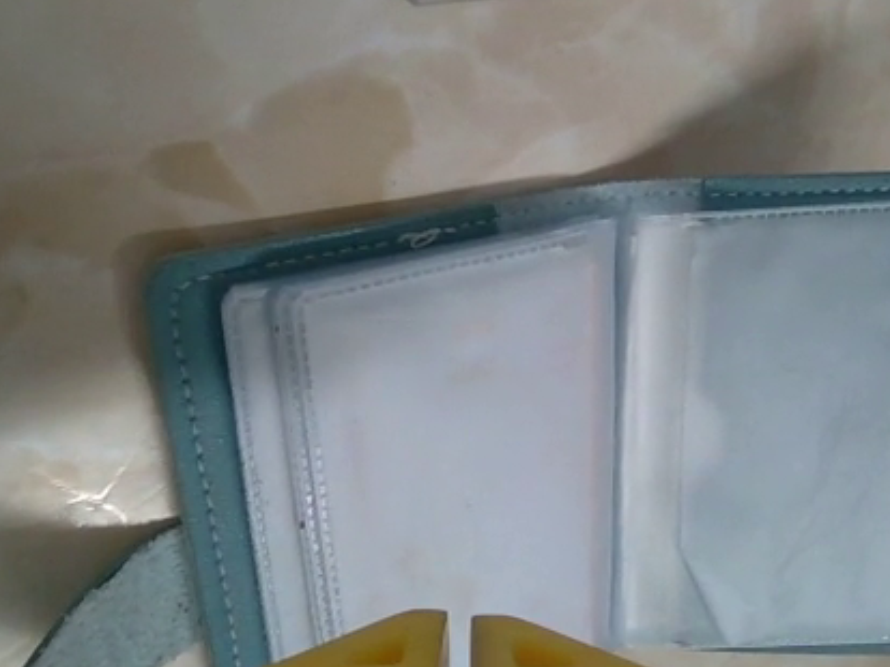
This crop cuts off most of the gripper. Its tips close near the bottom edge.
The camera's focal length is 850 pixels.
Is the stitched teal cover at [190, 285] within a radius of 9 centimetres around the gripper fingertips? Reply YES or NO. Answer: YES
